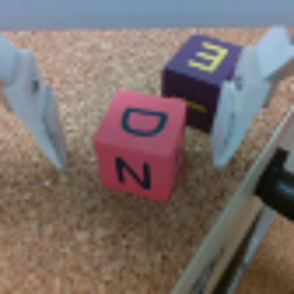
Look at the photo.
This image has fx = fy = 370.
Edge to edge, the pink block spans 3.6 cm.
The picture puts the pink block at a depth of 15.6 cm.
